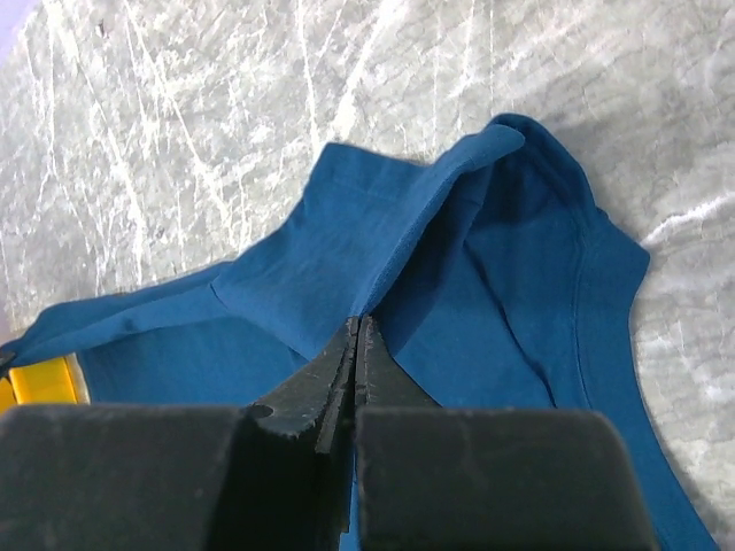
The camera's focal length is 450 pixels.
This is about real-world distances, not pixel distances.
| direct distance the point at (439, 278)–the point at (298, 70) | 166mm |
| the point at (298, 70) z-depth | 291mm |
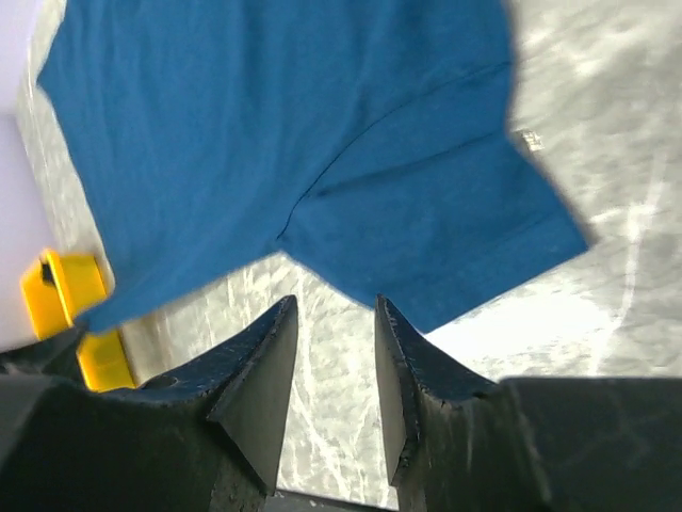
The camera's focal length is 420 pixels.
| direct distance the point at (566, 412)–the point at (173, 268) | 505mm |
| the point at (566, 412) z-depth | 32mm |
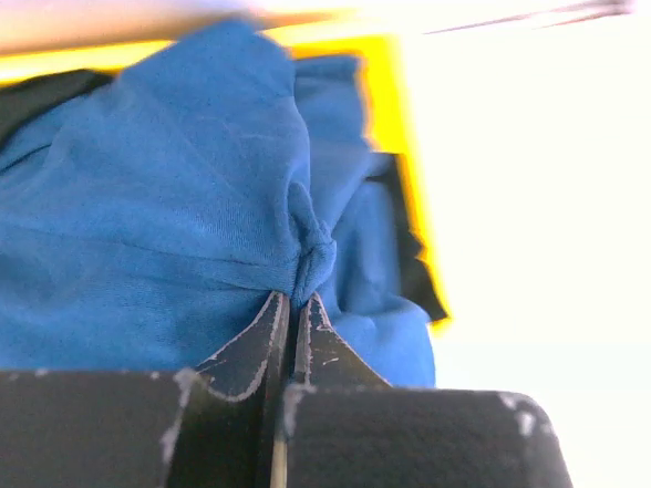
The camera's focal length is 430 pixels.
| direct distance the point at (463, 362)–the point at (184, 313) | 345mm |
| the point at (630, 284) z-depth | 495mm |
